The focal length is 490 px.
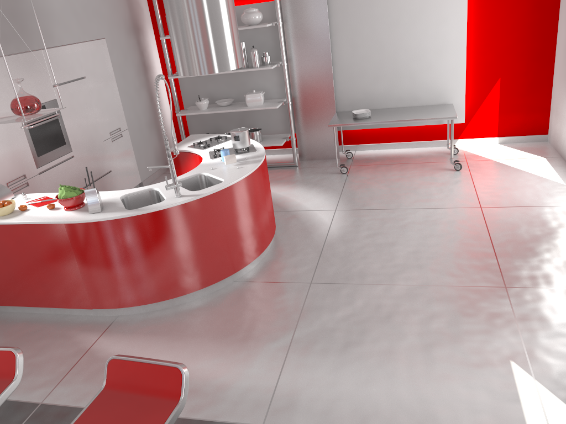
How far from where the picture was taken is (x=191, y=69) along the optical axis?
4.50 meters

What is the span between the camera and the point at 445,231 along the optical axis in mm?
4651

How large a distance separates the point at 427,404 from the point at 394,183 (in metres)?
3.52

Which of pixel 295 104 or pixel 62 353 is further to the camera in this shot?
pixel 295 104

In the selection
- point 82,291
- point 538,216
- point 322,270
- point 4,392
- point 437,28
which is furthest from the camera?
point 437,28

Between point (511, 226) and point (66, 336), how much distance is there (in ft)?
13.1

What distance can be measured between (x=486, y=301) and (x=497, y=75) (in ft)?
13.3

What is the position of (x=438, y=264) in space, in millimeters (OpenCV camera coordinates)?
(1301, 443, 4113)

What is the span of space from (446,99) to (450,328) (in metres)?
4.01

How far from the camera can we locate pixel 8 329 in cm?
402

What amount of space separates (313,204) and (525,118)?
3.31 metres

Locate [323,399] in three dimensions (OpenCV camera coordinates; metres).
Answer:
(0.24, 1.11, 2.90)

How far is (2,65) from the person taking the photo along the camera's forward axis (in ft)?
15.2

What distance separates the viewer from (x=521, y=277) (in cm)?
379

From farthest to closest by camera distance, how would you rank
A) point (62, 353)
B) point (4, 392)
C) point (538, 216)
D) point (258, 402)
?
point (538, 216), point (62, 353), point (258, 402), point (4, 392)

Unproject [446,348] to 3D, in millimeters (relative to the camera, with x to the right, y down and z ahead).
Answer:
(1055, 883, 3165)

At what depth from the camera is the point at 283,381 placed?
3073 millimetres

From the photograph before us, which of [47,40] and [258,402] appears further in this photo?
[47,40]

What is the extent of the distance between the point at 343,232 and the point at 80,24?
3907 millimetres

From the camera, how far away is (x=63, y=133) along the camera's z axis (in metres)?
5.41

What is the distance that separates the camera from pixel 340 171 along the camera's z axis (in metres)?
6.58

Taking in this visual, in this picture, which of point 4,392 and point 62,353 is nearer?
point 4,392

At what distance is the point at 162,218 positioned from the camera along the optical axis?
370 cm
